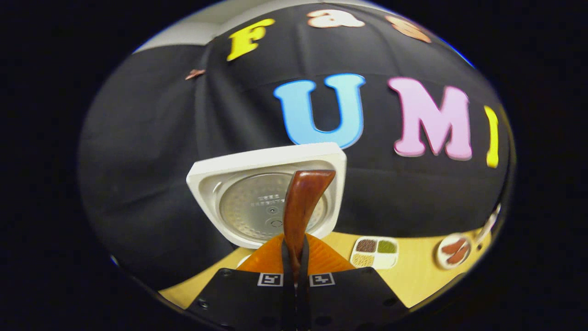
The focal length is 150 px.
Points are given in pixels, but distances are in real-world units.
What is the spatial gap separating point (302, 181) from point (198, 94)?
837mm

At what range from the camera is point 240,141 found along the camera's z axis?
616mm

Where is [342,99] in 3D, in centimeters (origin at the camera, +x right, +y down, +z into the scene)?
(15.5, -25.6, 41.0)

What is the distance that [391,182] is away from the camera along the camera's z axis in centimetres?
43.4

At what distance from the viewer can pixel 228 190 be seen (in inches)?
7.36

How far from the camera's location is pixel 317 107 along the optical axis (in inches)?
18.09

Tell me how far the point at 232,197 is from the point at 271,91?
50.7 cm

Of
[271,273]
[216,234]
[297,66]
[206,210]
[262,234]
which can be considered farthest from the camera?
[216,234]

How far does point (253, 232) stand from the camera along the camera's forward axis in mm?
235

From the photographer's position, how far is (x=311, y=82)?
0.435 metres

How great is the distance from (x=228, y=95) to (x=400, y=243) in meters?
0.989

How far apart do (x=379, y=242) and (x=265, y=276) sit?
0.502m

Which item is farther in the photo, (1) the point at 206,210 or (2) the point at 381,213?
(2) the point at 381,213

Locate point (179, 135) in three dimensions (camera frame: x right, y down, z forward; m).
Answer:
(-0.680, -0.220, 0.639)

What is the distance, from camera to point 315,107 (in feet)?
1.515

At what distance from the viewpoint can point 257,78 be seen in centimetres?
49.6

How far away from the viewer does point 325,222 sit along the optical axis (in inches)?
9.03

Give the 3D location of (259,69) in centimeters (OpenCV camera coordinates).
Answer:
(-15.1, -48.6, 47.6)

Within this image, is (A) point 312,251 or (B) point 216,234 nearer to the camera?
(A) point 312,251

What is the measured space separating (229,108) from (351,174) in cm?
60.3

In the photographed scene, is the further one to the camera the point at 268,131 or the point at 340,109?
the point at 268,131

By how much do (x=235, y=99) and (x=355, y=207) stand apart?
726mm

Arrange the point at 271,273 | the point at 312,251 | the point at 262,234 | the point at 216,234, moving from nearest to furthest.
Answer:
the point at 271,273 < the point at 312,251 < the point at 262,234 < the point at 216,234
